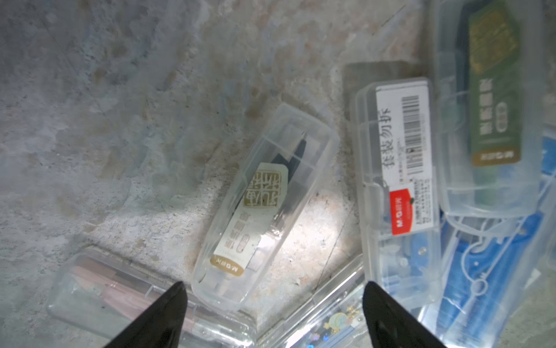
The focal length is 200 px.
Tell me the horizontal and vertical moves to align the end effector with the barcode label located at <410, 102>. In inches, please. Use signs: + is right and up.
(2.9, 2.9)
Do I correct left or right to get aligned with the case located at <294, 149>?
right
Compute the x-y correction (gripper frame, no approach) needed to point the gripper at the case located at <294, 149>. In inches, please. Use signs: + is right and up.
(0.5, 1.8)
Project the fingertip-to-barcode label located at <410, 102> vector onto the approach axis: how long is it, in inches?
1.9
